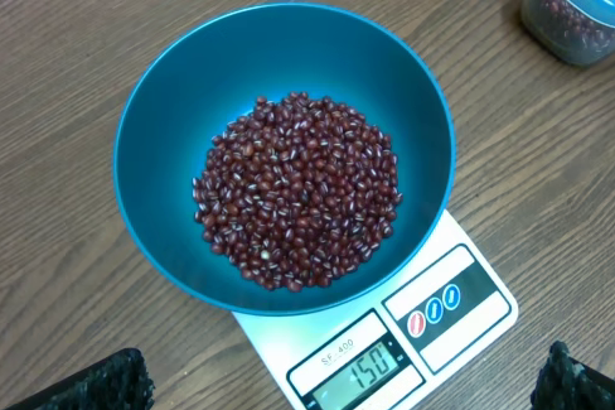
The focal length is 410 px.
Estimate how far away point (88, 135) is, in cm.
31.6
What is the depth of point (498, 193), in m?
0.305
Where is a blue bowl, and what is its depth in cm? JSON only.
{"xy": [270, 51], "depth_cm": 24.5}
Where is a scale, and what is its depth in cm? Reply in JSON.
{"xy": [357, 357], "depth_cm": 25.4}
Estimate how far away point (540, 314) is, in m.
0.280
